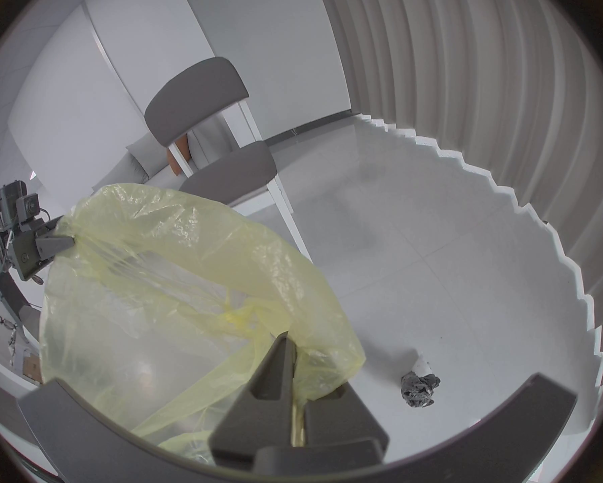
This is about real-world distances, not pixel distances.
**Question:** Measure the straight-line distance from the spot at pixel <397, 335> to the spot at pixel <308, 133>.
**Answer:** 190.7 cm

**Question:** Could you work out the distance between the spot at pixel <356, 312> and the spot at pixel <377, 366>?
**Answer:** 18.4 cm

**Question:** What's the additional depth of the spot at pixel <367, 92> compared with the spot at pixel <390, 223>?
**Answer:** 59.3 cm

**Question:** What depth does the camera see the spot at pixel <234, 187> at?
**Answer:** 38.3 cm

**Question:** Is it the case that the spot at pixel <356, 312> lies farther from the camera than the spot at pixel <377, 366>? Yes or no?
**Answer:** yes

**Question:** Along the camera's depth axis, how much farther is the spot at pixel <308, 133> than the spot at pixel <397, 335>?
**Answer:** 123.4 cm

